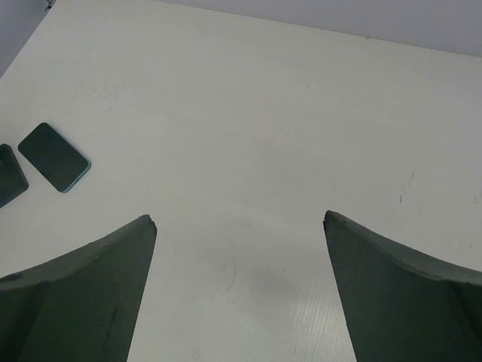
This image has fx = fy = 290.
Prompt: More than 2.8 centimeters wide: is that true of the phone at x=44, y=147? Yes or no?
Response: yes

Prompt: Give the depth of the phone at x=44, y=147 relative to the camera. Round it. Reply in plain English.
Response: 53 centimeters.

